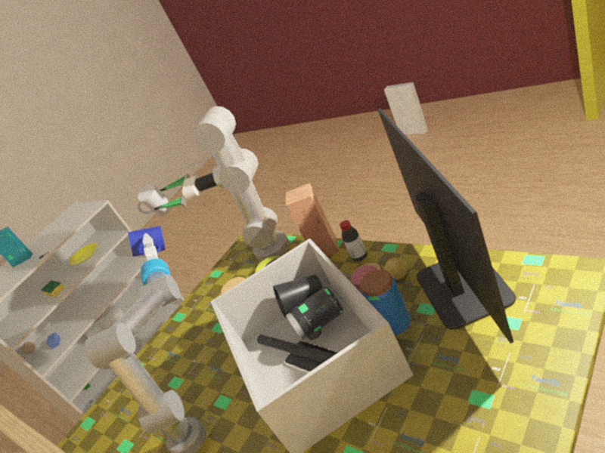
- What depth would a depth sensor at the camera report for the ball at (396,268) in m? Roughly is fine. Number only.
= 1.3
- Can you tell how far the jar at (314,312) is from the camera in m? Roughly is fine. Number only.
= 1.2
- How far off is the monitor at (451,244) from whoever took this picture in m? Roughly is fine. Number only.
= 1.1
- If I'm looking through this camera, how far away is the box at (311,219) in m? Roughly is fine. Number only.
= 1.4
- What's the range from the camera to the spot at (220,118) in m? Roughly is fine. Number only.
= 1.4
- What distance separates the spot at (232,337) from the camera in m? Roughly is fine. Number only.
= 1.2
